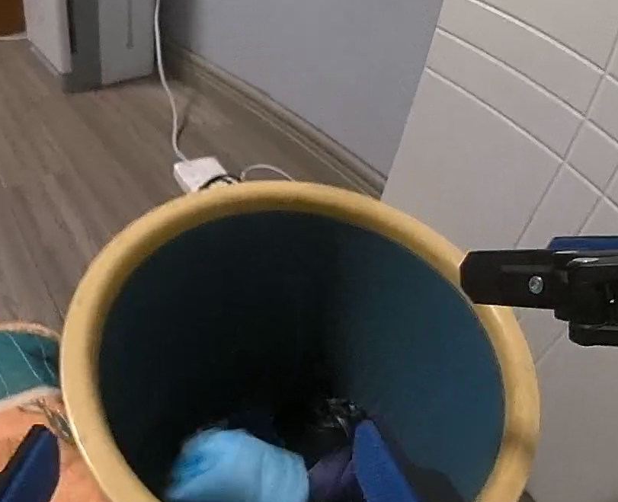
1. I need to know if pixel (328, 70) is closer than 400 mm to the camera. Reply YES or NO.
NO
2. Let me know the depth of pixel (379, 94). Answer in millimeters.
667 mm
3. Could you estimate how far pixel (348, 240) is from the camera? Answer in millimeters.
327 mm
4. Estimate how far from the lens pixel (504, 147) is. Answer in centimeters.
40 cm
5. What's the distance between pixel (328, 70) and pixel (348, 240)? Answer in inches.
19 in
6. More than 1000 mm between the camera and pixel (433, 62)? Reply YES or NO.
NO
